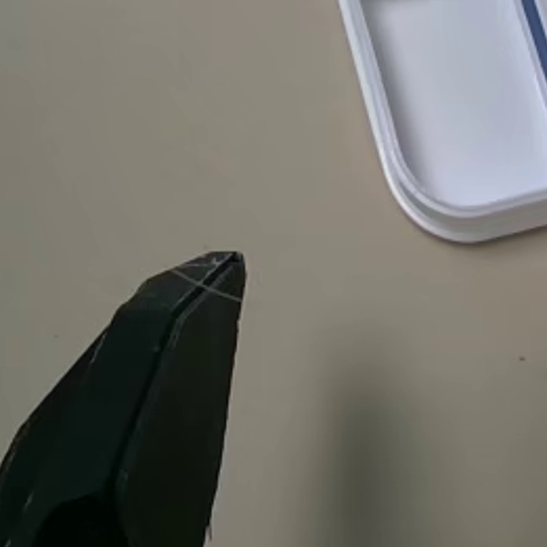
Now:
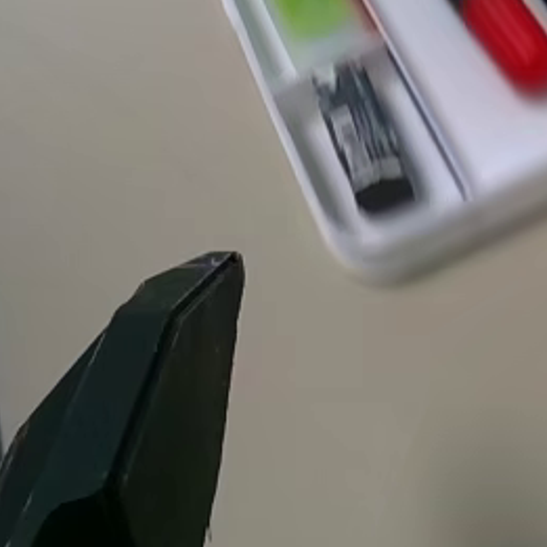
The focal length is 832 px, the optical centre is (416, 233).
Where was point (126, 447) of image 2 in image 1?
on the gripper
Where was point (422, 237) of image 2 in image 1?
[514, 206]
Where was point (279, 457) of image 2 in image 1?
[296, 444]
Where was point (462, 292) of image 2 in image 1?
out of view
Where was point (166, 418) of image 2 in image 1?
on the gripper
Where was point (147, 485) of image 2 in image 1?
on the gripper
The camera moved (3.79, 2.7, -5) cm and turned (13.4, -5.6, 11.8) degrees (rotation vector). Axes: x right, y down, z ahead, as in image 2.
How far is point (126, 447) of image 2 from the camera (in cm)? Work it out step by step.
In image 1: it moves with the camera, so can't triangulate
Depth by eye ~ 7.9 cm
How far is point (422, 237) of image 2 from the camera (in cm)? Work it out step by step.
In image 1: (514, 206)
Lens distortion: small
With the camera's turn undone = (514, 206) rotated by (-13.4, 5.6, -11.8) degrees = (612, 374)
Shift in x = 612 - 422 = 190 px
Pixels from centre = 612 - 416 = 196 px
Depth = (focal length * move right - pixels from centre * move ahead) / shift = (832 * 3.79 - 196 * (-5)) / 190 = (3153.28 - (-980)) / 190 = 4133.28 / 190 = 21.8 cm
